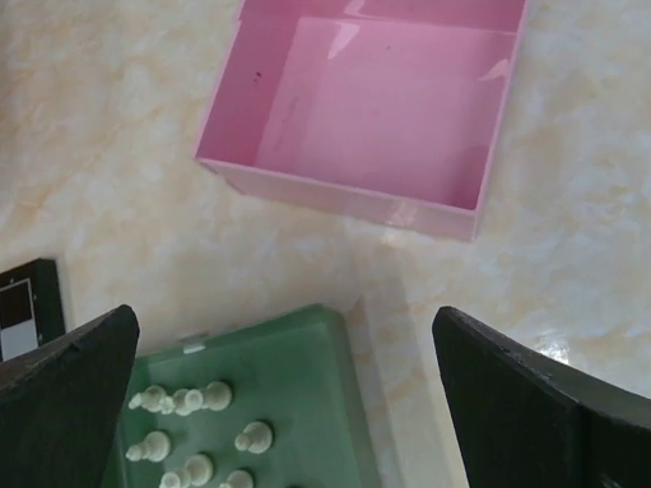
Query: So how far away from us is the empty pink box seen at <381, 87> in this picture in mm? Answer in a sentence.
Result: The depth is 351 mm.
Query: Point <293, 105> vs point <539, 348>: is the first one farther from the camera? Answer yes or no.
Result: yes
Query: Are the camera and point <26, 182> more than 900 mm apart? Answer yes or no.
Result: no
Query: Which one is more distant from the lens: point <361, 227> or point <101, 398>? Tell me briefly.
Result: Point <361, 227>, by depth.
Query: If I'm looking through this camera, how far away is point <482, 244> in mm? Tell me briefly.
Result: About 316 mm from the camera.
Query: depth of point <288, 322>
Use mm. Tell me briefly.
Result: Around 332 mm.
